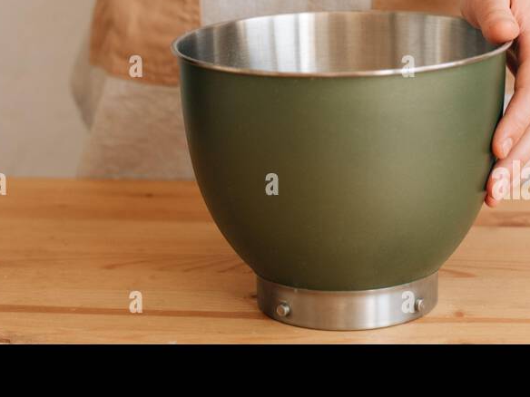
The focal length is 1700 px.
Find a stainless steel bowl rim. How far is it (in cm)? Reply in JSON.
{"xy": [328, 75], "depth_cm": 106.9}
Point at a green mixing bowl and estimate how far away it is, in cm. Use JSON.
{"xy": [343, 153], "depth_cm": 108.5}
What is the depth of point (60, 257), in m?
1.280
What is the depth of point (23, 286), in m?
1.226
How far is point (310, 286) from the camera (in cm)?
113.3
